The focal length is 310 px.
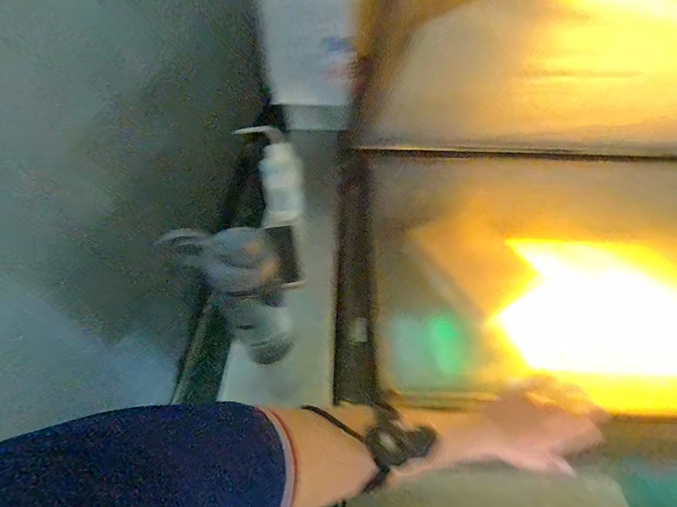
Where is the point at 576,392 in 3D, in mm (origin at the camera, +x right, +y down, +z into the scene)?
(383, 224, 503)

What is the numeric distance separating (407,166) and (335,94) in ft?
1.241

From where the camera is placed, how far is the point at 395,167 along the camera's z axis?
1.073 m

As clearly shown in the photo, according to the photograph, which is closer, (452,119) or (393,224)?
(452,119)

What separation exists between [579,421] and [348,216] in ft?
1.939

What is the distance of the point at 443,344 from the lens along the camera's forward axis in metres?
1.688

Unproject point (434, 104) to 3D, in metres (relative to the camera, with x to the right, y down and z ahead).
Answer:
(0.290, -0.449, 0.940)

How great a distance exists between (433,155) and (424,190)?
5.21 inches

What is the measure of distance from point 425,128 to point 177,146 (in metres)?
0.798

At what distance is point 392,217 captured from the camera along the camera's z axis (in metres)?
1.191

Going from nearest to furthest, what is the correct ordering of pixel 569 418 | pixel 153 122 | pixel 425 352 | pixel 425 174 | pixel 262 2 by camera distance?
pixel 153 122 → pixel 569 418 → pixel 262 2 → pixel 425 174 → pixel 425 352

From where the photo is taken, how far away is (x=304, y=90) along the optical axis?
773mm

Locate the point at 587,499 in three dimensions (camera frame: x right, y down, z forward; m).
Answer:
(0.948, 0.937, 1.187)

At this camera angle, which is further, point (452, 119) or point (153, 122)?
point (452, 119)

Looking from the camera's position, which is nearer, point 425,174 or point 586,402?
point 586,402

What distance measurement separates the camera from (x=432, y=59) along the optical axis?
33.36 inches

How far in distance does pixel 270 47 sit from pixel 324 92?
0.191 m

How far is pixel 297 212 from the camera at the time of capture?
2.392 feet

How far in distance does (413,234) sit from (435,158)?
313mm

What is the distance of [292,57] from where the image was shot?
2.260ft

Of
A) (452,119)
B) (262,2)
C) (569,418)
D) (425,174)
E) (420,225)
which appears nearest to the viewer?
(569,418)

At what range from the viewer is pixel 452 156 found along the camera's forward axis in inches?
42.23

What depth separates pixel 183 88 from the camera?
36.2 centimetres
